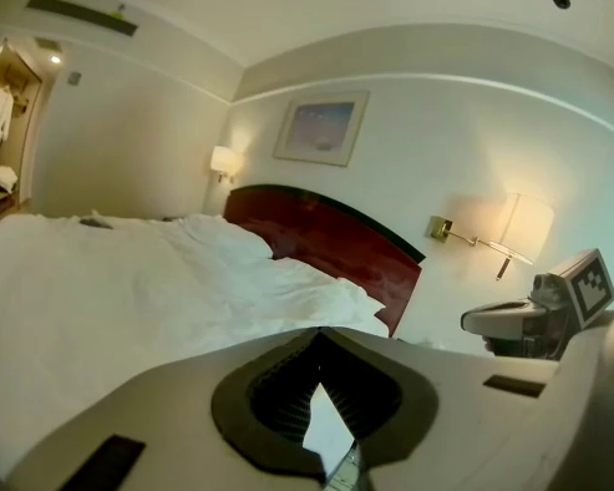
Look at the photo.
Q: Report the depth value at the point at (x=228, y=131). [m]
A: 2.155 meters
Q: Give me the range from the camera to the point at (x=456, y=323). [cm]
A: 84.9 centimeters
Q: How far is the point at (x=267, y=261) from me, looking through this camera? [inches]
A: 46.1 inches
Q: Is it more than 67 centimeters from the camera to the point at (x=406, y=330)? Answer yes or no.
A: Yes
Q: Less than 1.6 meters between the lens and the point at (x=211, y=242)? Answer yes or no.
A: Yes
